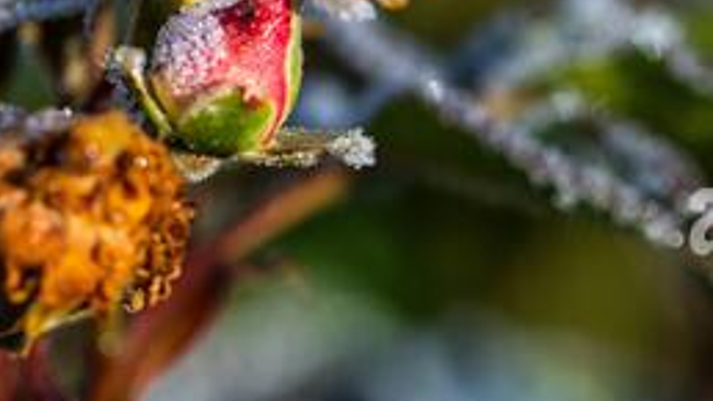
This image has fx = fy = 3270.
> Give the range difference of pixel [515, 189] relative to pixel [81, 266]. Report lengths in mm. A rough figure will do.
75 millimeters
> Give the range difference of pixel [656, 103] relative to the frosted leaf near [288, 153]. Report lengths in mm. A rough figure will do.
74 millimeters
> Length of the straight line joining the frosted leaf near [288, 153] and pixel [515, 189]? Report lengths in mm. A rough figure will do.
68 millimeters
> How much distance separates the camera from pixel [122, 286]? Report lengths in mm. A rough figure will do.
243 millimeters
